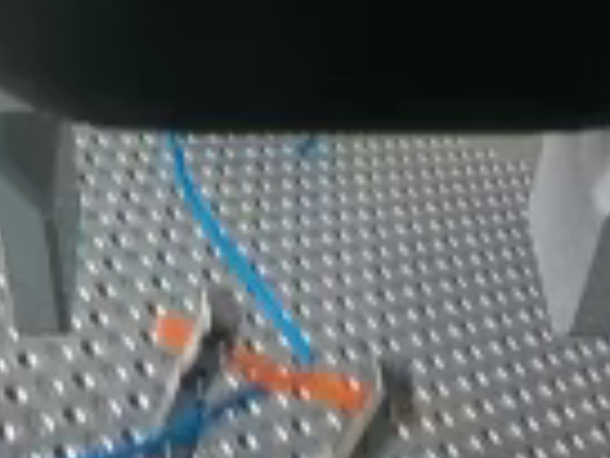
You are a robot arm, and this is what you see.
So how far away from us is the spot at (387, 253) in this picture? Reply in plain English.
Looking through the camera, the spot at (387, 253) is about 63.4 cm away.
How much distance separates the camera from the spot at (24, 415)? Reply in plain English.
The image puts the spot at (24, 415) at a depth of 42.7 cm.
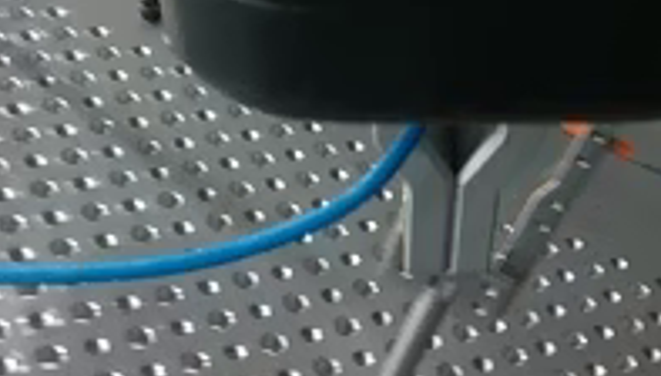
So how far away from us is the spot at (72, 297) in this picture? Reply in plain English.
Looking through the camera, the spot at (72, 297) is about 34.2 cm away.
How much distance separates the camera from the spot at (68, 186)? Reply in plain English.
The image puts the spot at (68, 186) at a depth of 37.5 cm.
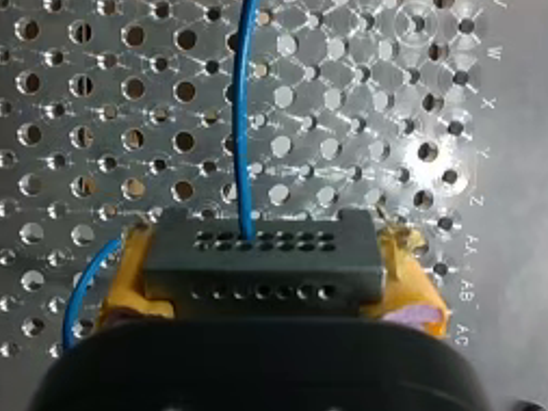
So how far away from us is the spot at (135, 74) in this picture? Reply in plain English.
Looking through the camera, the spot at (135, 74) is about 25.6 cm away.
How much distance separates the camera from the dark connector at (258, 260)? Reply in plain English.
The image puts the dark connector at (258, 260) at a depth of 11.7 cm.
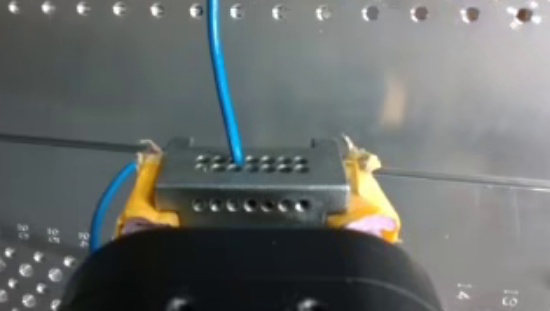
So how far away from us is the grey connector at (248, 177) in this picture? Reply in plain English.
Looking through the camera, the grey connector at (248, 177) is about 11.9 cm away.
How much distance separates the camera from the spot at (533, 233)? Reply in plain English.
The image puts the spot at (533, 233) at a depth of 23.8 cm.
